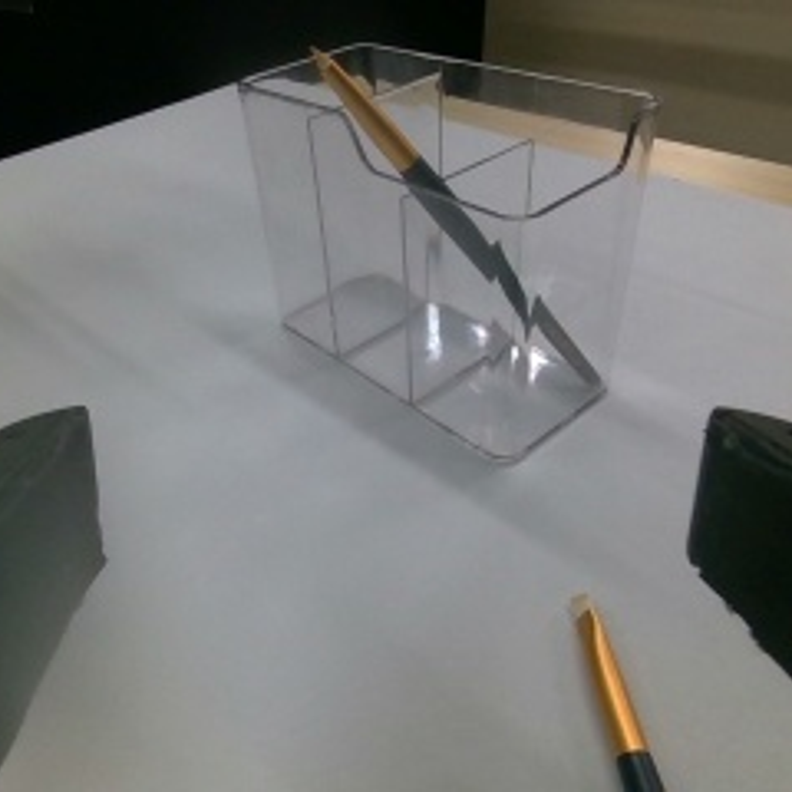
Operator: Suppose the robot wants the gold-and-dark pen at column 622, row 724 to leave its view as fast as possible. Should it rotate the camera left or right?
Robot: left
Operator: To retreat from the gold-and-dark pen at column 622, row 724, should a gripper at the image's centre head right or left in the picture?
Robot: left
